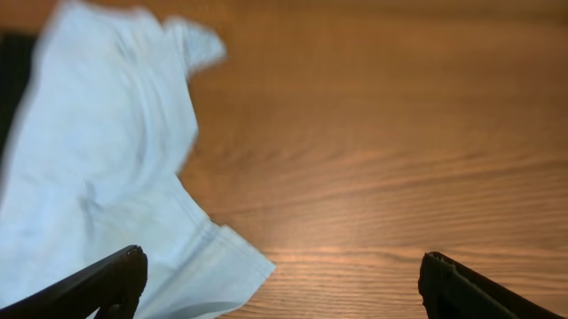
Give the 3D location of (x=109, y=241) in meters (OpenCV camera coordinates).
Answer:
(-0.175, 0.081, 0.285)

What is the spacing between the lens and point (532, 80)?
436 mm

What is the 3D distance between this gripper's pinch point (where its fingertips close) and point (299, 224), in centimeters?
23.4

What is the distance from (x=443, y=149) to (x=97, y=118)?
43.3 centimetres

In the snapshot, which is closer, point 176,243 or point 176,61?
point 176,243

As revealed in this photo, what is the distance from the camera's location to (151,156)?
0.328 metres

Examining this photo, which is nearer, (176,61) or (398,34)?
(176,61)

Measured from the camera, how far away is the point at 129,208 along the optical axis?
0.994 ft

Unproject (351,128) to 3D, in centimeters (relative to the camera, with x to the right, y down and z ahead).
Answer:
(8.7, -4.1, 37.8)

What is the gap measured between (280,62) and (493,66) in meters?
0.330

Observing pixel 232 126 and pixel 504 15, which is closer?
pixel 232 126

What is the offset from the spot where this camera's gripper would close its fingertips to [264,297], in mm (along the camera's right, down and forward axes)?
(-21, 107, 199)

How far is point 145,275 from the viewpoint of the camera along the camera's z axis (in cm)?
9.7

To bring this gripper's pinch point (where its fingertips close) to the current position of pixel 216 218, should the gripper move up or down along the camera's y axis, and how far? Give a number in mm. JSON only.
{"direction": "down", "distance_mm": 31}

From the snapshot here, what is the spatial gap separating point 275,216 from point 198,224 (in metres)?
0.085

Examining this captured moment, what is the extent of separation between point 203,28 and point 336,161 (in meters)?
0.276

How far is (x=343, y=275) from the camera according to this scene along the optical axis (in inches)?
12.13

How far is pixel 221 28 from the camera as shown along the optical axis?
0.426m

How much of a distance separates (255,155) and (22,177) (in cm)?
25.0

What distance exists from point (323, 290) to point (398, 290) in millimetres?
82

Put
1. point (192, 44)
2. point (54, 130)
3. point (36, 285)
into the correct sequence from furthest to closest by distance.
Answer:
1. point (192, 44)
2. point (54, 130)
3. point (36, 285)

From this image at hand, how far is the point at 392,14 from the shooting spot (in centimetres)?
46.5

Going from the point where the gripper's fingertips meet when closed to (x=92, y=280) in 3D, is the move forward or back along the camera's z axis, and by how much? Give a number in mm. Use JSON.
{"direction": "back", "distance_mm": 26}

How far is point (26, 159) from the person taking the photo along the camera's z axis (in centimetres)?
31.3

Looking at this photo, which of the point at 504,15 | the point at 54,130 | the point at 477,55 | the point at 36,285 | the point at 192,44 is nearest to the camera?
the point at 36,285

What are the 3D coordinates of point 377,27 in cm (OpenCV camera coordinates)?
(14.6, -20.9, 45.2)

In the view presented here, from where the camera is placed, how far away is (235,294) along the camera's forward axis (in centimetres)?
29.1
